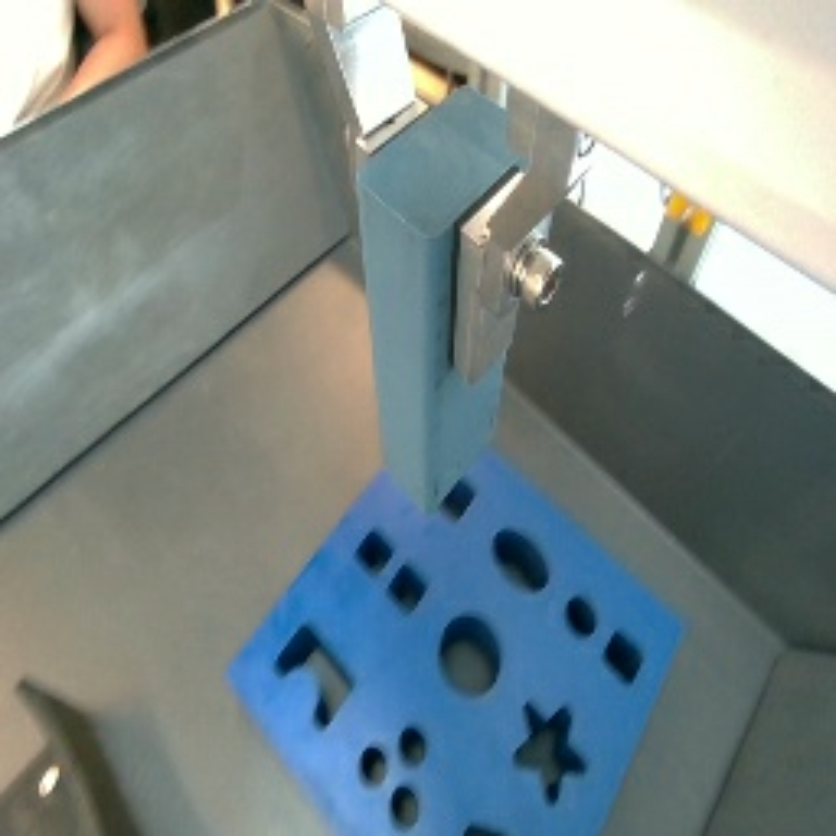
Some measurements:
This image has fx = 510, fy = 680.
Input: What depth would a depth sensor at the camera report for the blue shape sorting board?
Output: 38.3cm
